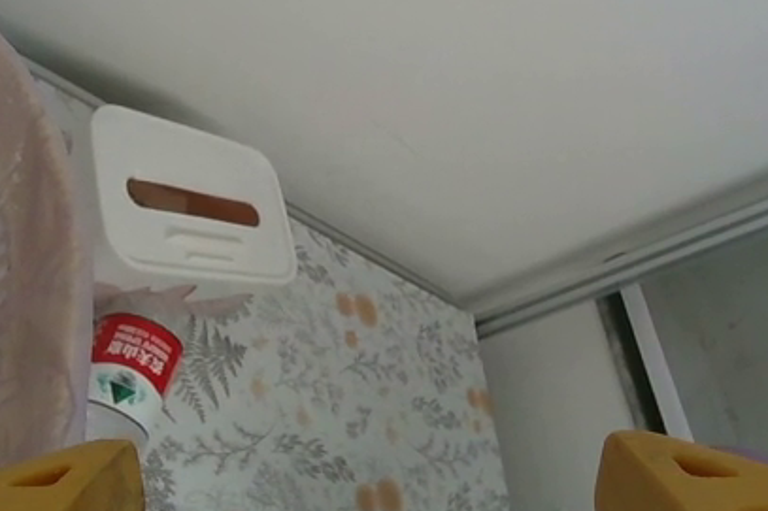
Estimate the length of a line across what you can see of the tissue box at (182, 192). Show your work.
Real span ≈ 13.3 cm
Edges: (173, 123), (197, 299)
Span in the image = √((197 - 173)² + (299 - 123)²) = 178 px
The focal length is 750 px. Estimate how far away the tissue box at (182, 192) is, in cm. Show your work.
Distance from the camera = focal length · real span / span in the image = 750 · 13.3 / 178 = 56.0 cm
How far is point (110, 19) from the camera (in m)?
0.614
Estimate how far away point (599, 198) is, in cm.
94.7
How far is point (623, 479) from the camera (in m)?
0.085
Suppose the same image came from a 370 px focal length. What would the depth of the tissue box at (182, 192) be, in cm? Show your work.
Distance from the camera = focal length · real span / span in the image = 370 · 13.3 / 178 = 27.6 cm
